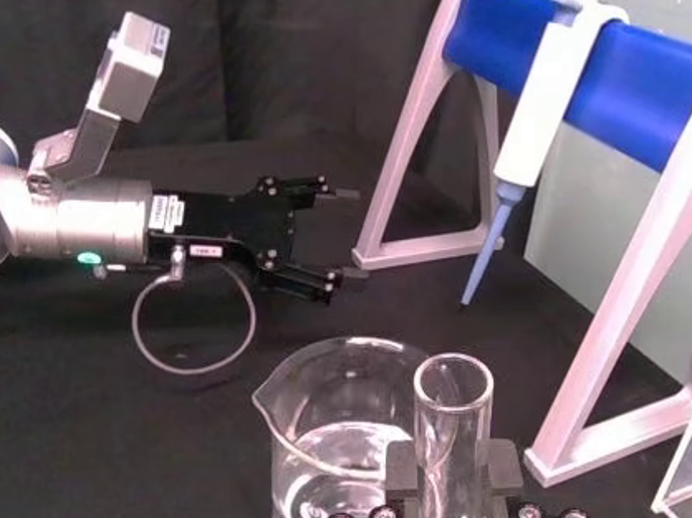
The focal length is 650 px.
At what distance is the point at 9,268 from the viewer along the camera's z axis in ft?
1.938

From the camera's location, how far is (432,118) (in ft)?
3.151

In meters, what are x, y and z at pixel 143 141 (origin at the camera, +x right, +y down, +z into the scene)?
(-0.254, -0.149, 0.845)

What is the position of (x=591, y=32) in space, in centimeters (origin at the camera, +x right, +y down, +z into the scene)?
(14.9, -13.8, 38.2)

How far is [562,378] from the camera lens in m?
0.505

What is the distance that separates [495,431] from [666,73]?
0.259 metres

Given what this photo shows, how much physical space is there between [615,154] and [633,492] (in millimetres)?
585

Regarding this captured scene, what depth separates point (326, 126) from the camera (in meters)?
0.942

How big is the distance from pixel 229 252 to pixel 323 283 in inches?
2.67

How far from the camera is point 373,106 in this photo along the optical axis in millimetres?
938

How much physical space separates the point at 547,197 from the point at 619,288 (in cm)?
68.2

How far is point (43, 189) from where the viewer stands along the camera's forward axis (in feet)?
1.339

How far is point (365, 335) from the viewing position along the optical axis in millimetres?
541

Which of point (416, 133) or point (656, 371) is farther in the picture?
point (416, 133)

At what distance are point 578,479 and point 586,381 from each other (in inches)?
3.17

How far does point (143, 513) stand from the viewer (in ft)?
1.261

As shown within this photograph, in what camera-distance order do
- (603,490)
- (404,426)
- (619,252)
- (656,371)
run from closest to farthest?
(404,426) → (603,490) → (656,371) → (619,252)

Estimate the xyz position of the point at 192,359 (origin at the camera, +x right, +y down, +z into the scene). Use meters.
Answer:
(-0.114, 0.076, 0.500)

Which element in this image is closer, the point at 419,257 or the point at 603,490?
the point at 603,490

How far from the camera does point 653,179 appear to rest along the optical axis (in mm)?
827

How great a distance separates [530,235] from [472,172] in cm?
16.3

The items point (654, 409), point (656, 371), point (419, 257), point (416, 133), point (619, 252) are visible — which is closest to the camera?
point (654, 409)

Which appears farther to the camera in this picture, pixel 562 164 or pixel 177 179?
pixel 562 164
